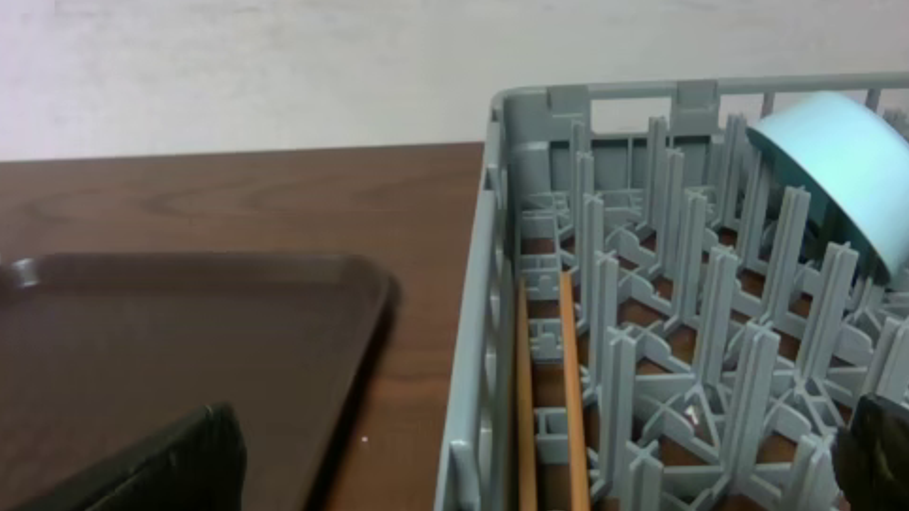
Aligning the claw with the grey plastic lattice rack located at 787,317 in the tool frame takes 0.145 m right and 0.120 m down.
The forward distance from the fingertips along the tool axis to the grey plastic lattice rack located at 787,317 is 0.226 m.
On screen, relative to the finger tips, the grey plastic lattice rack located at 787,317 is higher.
